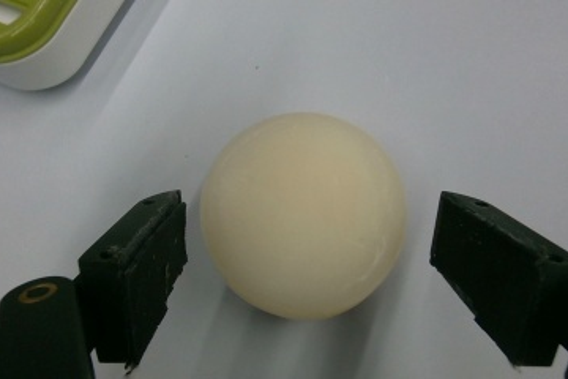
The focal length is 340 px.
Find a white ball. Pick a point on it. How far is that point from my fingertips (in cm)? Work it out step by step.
Where the fingertips would meet: pixel (308, 212), depth ≈ 11.4 cm
White ball: pixel (303, 196), depth ≈ 10.5 cm
Forward = object depth - fingertip depth = 10.5 - 11.4 = -0.9 cm
Right of the fingertips ≈ -0.2 cm
Down from the fingertips ≈ -0.5 cm
Straight-line distance = √(forward² + right² + down²) = √((-0.9)² + (-0.2)² + (-0.5)²) = 1.0 cm
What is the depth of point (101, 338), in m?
0.067
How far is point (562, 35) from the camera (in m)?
0.158
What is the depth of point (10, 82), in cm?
14.1
